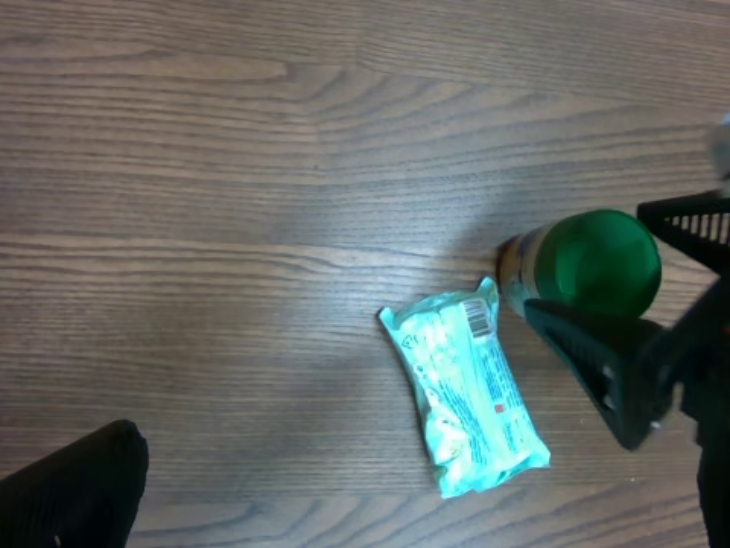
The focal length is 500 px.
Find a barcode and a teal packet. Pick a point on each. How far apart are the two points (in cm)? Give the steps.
Barcode: at (473, 306), depth ≈ 32.0 cm
Teal packet: at (484, 442), depth ≈ 30.9 cm
Difference across the image ≈ 8.4 cm
Depth difference = 32.0 − 30.9 = 1.1 cm
Distance = √(difference across the image² + depth difference²) = √(8.4² + 1.1²) = 8.5 cm
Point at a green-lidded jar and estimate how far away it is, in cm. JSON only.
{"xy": [581, 264], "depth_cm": 26.6}
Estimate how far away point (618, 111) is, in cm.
37.4
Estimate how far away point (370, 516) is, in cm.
32.1
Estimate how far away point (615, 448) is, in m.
0.356
